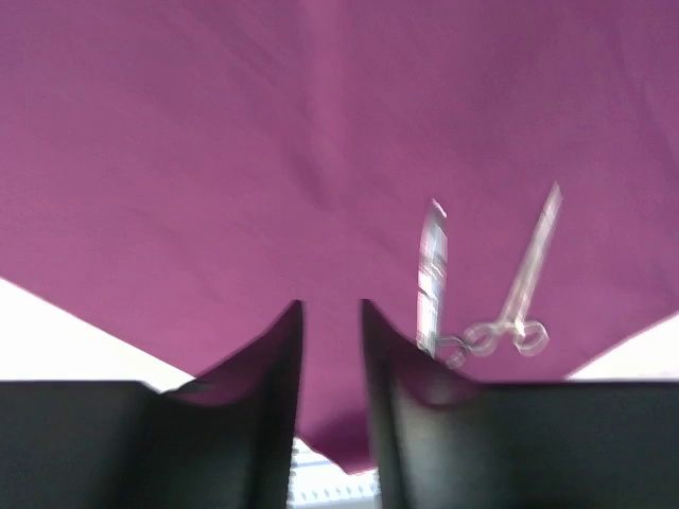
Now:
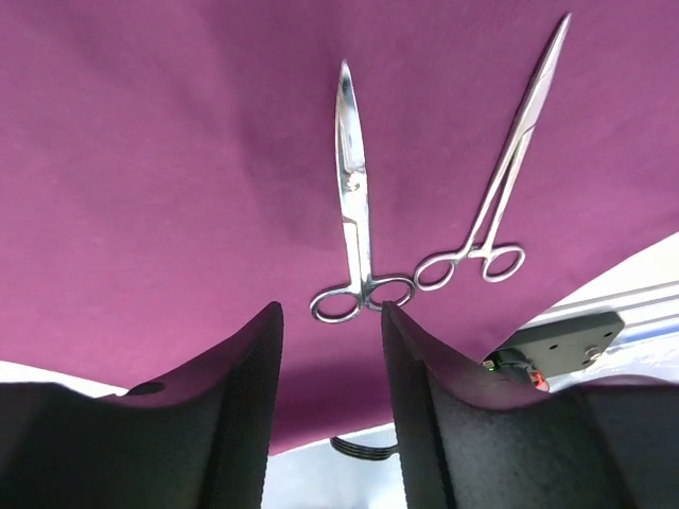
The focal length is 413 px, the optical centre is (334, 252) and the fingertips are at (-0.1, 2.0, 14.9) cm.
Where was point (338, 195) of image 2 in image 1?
[420, 275]
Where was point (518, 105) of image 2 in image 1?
[532, 230]
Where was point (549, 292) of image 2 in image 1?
[567, 363]
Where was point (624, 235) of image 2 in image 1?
[620, 322]
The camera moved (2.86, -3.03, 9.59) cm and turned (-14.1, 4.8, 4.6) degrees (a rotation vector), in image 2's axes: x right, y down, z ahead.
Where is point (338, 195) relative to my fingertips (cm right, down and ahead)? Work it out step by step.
Same point in image 1: (420, 275)
Lens distortion: small
Without the rotation = (420, 275) rotated by (14.1, -4.8, -4.6) degrees = (383, 167)
Parallax in x = 383 - 338 = 45 px
Pixels from centre = 383 - 334 = 49 px
Depth = (focal length * move right - pixels from centre * move ahead) / parallax = (413 * 2.86 - 49 * 9.59) / 45 = (1181.18 - 469.91) / 45 = 711.27 / 45 = 15.8 cm
Right of the camera = (x - centre x) * depth / focal length = (338 - 334) * 15.8 / 413 = 0.2 cm
Down from the camera = (y - centre y) * depth / focal length = (195 - 252) * 15.8 / 413 = -2.2 cm
From the fingertips = (right, down, depth) - fingertips = (0.2, -2.2, 15.8) - (-0.1, 2.0, 14.9) = (0.3, -4.2, 0.9) cm
Between the fingers? no
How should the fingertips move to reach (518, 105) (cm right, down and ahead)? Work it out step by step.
Same point in image 1: (532, 230)
Lens distortion: small
Without the rotation = (532, 230) rotated by (14.1, -4.8, -4.6) degrees = (493, 112)
Parallax in x = 493 - 518 = -25 px
Pixels from centre = 493 - 334 = 159 px
Depth = (focal length * move right - pixels from centre * move ahead) / parallax = (413 * 2.86 - 159 * 9.59) / (-25) = (1181.18 - 1524.81) / (-25) = -343.63 / (-25) = 13.7 cm
Right of the camera = (x - centre x) * depth / focal length = (518 - 334) * 13.7 / 413 = 6.1 cm
Down from the camera = (y - centre y) * depth / focal length = (105 - 252) * 13.7 / 413 = -4.9 cm
From the fingertips = (right, down, depth) - fingertips = (6.1, -4.9, 13.7) - (-0.1, 2.0, 14.9) = (6.2, -6.9, -1.2) cm
Between the fingers? no
